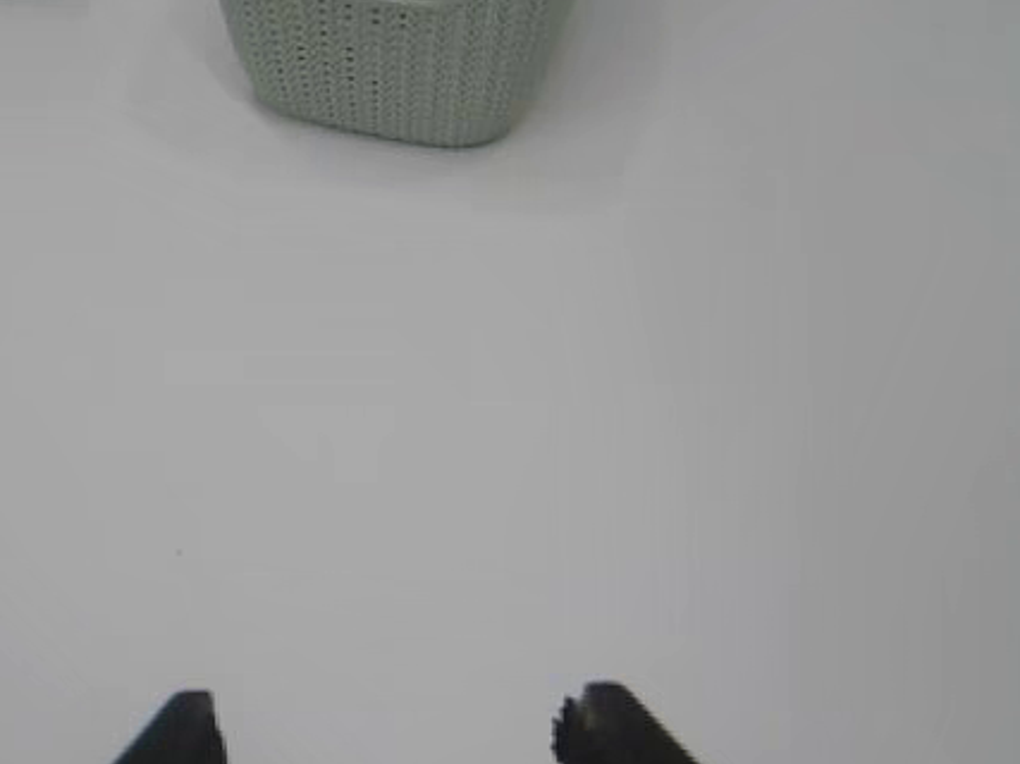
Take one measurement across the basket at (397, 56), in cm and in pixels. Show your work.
Physical size ~ 13.1 cm
Opposite edges: (235, 47), (552, 47)
Size in the image = 552 - 235 = 317 px
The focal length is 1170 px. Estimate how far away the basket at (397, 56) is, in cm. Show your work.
Distance = focal length * physical size / size in the image = 1170 * 13.1 / 317 = 48.4 cm
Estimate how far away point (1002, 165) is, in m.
0.516
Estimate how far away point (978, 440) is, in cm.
42.6
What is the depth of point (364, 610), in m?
0.377
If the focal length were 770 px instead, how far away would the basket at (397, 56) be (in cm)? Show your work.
Distance = focal length * physical size / size in the image = 770 * 13.1 / 317 = 31.8 cm
